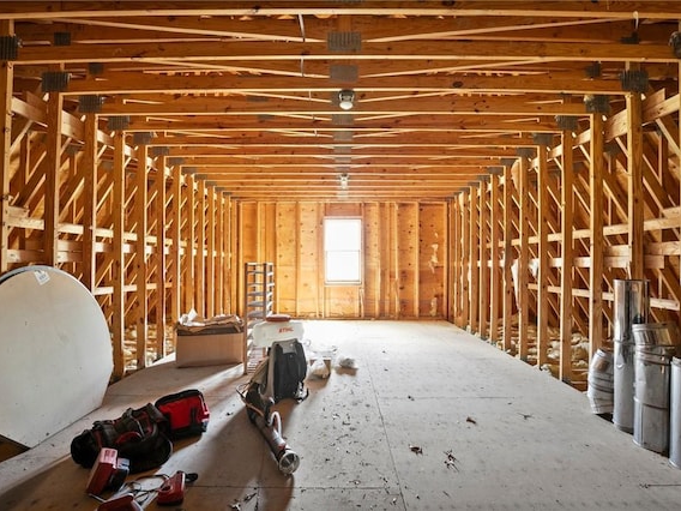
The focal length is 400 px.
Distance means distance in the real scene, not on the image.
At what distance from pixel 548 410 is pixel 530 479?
1.20m

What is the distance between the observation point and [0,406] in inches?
93.0

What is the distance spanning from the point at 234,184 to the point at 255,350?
3.12m

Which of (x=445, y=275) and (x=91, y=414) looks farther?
(x=445, y=275)

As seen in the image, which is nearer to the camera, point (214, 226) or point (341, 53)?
point (341, 53)

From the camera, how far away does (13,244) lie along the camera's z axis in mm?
4832

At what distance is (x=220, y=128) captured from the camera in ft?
13.9

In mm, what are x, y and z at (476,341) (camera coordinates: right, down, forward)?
(2081, 1312, 6162)

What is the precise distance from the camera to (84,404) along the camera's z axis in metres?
3.08

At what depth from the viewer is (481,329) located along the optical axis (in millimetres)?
6380

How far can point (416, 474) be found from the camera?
7.32 feet

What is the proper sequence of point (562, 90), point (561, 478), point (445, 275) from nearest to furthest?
point (561, 478) → point (562, 90) → point (445, 275)

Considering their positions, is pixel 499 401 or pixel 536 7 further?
pixel 499 401

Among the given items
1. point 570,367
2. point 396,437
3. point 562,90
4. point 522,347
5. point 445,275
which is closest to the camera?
point 396,437

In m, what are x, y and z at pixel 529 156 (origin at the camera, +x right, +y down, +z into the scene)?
(2.36, -1.24, 5.04)

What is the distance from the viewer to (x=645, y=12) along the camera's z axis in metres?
2.44

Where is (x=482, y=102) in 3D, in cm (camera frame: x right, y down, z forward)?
(134, -144, 380)

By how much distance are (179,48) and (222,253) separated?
5.14 meters

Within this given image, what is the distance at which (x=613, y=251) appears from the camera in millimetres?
3556

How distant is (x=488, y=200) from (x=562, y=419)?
4453 mm

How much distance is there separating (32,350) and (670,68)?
5305mm

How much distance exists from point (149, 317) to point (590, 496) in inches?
308

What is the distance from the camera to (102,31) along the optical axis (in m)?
2.94
